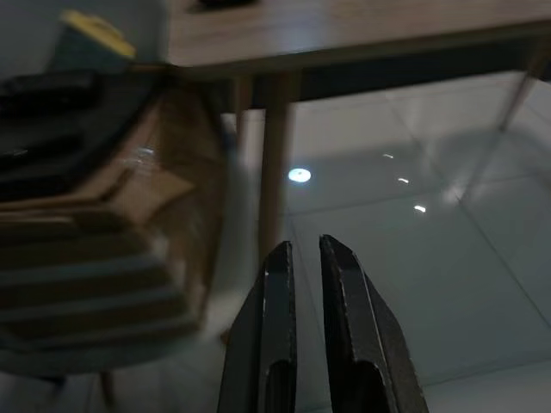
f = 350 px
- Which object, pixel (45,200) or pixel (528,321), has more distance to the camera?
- pixel (528,321)
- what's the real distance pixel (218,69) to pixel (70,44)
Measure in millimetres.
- 291 millimeters
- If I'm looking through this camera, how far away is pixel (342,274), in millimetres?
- 83 millimeters
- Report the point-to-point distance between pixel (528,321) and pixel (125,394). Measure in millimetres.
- 979 millimeters
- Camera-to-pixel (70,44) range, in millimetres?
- 495 millimeters
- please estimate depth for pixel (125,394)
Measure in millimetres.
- 794 millimeters
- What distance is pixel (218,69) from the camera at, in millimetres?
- 354 millimeters
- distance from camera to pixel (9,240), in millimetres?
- 273 millimeters
